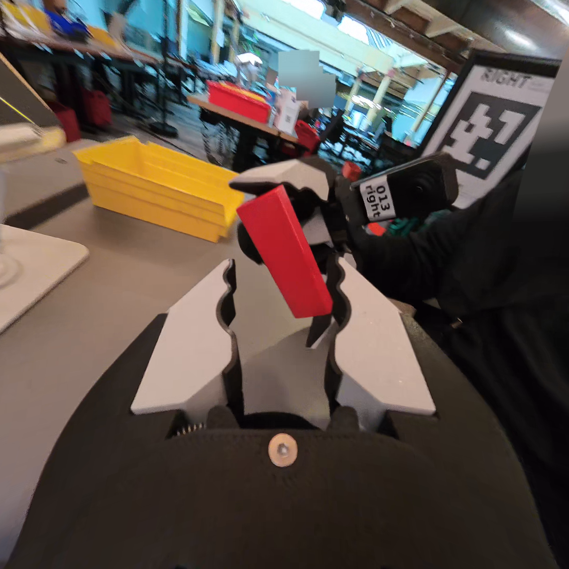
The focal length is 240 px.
> farther from camera: pixel (2,39) or pixel (114,1)?
pixel (114,1)
> Please tell me the depth of pixel (388,504) as seen from the camera.
0.04 m
> the depth at pixel (53,415)?
0.24 m
